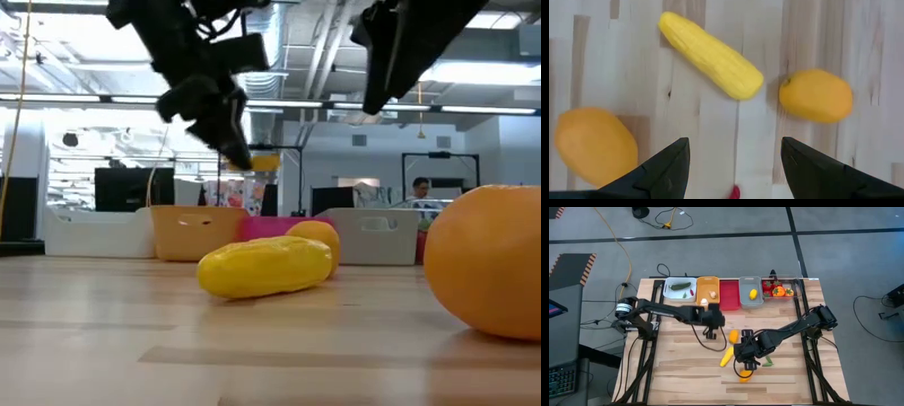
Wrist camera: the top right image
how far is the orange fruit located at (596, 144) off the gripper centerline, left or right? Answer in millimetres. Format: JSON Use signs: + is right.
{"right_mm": -109}

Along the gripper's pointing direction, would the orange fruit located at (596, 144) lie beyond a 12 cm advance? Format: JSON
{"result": false}

